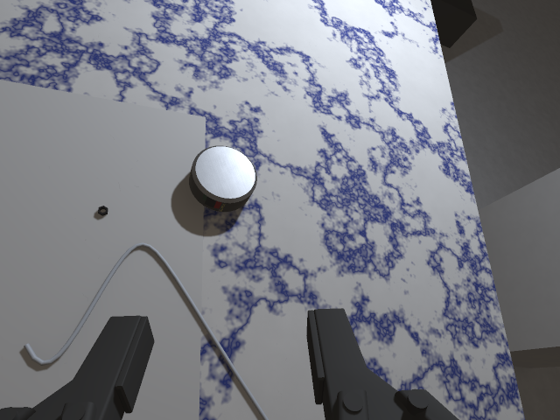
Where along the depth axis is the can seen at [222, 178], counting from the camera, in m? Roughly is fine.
0.44 m
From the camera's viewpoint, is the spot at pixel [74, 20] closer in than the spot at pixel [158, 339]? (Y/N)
N
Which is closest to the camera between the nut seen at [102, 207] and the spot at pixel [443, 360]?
the nut seen at [102, 207]
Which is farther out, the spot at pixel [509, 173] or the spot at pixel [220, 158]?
the spot at pixel [509, 173]
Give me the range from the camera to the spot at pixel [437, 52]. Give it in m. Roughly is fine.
0.86 m
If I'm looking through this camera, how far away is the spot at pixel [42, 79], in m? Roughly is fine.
0.45 m
